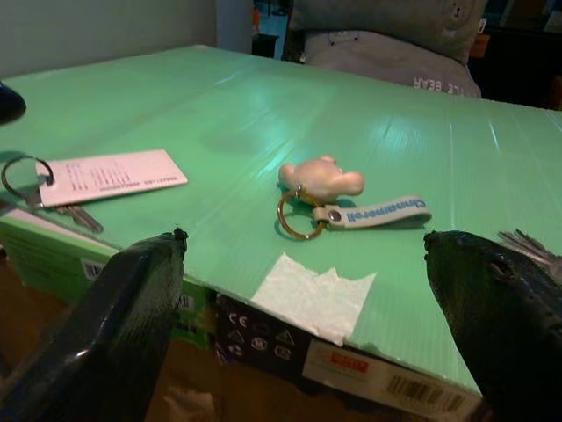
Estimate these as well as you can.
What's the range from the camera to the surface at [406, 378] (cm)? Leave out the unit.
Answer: 15.3
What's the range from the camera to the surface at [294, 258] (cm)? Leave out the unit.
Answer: 19.3
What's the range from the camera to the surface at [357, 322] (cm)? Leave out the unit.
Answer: 16.2
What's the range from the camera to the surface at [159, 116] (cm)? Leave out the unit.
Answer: 34.2
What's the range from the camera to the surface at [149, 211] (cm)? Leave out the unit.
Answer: 21.6
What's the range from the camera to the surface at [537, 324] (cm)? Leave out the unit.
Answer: 6.2
